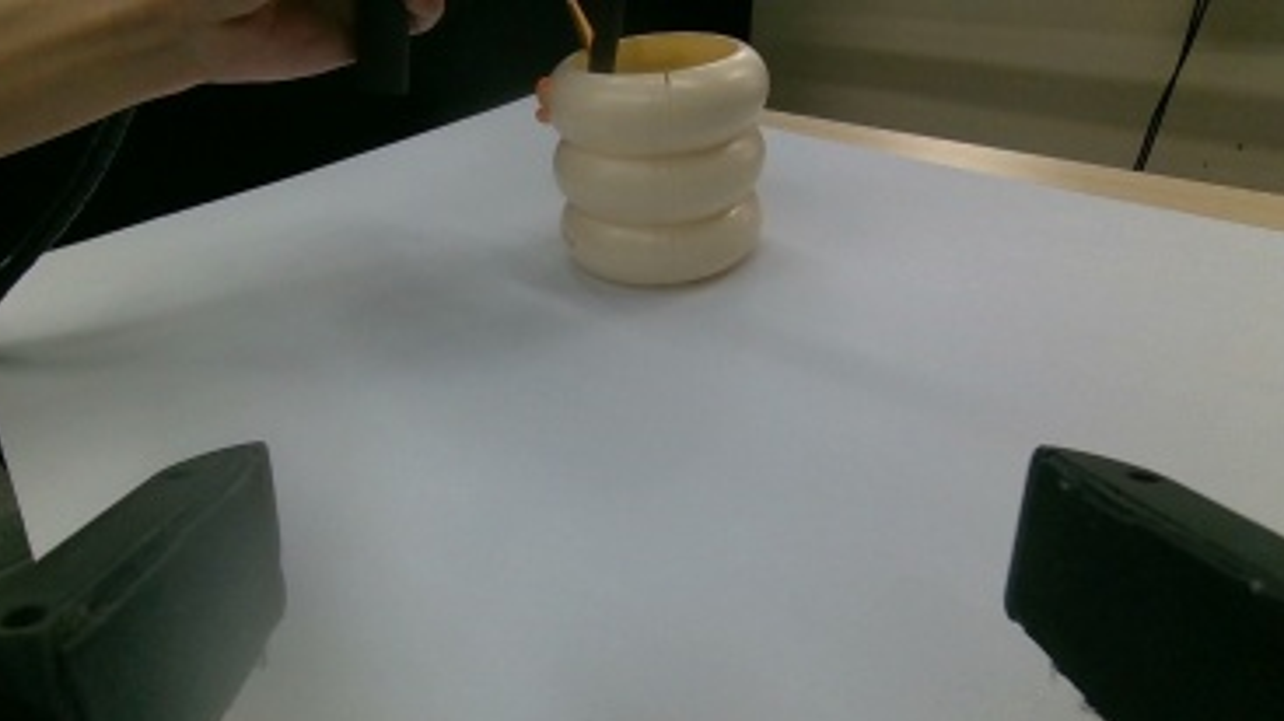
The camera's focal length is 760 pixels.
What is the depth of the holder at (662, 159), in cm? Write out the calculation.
Actual span ≈ 9.8 cm
Edges: (554, 159), (764, 159)
Span in the image = 764 − 554 = 210 px
Depth = focal length × actual span ÷ span in the image = 760 × 9.8 ÷ 210 = 35.5 cm
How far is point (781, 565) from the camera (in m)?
0.226
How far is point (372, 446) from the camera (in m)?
0.298
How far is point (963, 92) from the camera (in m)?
1.395
